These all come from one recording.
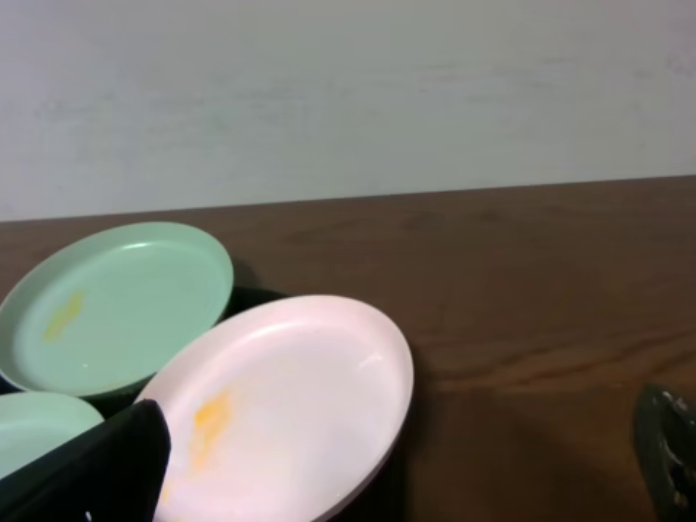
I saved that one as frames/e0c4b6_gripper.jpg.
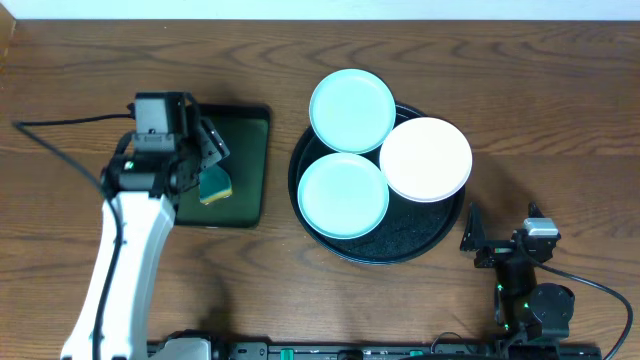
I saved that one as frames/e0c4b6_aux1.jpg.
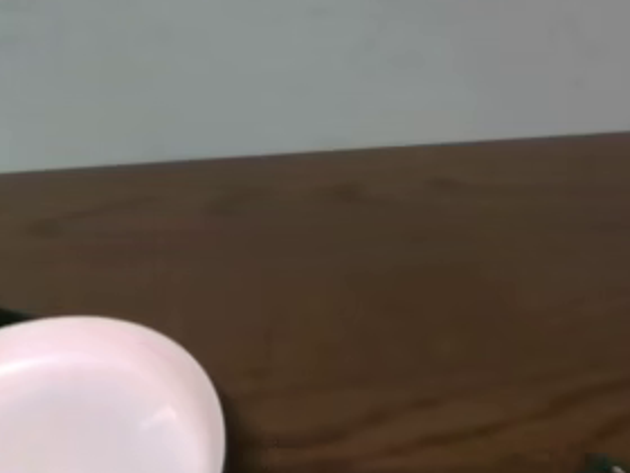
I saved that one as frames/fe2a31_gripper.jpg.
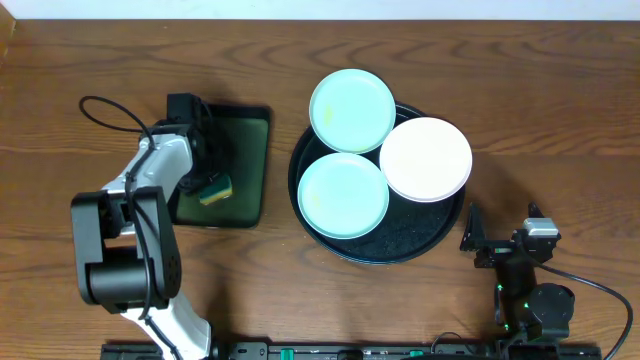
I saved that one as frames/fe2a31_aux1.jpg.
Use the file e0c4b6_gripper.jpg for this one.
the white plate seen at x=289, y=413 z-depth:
305mm
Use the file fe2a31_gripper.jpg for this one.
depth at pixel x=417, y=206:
540mm
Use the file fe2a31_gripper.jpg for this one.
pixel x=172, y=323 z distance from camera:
413mm
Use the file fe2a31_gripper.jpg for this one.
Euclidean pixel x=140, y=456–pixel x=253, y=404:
77mm
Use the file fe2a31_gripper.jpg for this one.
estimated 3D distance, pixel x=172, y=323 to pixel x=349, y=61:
272mm
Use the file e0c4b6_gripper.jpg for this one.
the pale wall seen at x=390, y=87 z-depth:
535mm
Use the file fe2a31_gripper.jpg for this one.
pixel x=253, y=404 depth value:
357mm
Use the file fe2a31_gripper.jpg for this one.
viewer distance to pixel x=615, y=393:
372mm
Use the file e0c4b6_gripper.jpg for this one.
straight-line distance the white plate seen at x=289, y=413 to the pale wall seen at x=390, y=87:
385mm
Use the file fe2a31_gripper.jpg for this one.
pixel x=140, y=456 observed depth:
293mm
